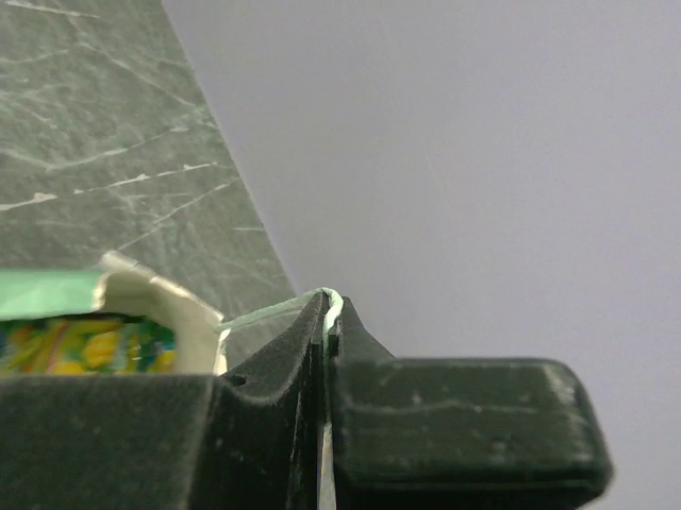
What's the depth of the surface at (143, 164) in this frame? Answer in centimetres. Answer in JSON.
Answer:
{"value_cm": 54.6}
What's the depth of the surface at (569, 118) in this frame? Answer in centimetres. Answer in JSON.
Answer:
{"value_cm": 43.1}
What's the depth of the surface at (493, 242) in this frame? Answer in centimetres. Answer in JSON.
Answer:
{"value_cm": 51.4}
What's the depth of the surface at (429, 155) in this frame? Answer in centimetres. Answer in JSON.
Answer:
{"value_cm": 51.9}
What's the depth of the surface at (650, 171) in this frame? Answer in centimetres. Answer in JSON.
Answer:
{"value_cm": 41.1}
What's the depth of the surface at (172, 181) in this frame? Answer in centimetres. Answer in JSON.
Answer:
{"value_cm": 57.5}
